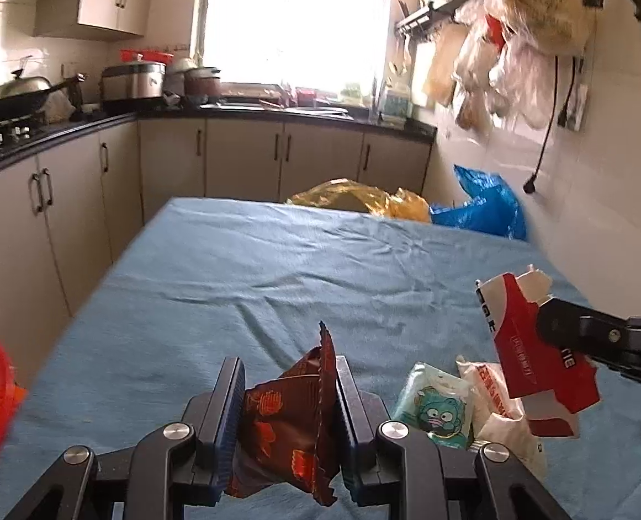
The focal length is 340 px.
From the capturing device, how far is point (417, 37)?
1517 mm

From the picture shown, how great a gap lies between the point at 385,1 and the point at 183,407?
224.1cm

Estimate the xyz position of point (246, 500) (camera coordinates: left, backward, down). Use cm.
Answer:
(3.7, -14.9, 13.2)

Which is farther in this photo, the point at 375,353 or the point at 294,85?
the point at 294,85

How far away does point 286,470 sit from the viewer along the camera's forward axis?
0.274 ft

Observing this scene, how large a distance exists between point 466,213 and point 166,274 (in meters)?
0.76

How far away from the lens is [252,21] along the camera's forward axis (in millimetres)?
1704

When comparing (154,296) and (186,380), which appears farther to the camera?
(154,296)

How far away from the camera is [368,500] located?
0.212ft

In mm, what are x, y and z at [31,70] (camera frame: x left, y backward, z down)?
(1353, -993, -965)

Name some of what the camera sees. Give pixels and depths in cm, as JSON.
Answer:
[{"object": "brown wrapper", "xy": [288, 427], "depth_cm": 8.9}, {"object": "blue table", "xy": [233, 297], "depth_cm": 31.3}]

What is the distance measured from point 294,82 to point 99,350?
2.04m

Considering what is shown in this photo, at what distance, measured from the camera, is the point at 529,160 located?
798 mm

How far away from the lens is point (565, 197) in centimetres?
65.1

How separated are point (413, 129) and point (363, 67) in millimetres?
571

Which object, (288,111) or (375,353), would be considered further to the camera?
(288,111)

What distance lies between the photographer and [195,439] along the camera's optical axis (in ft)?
0.23

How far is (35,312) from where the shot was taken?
78.9 cm
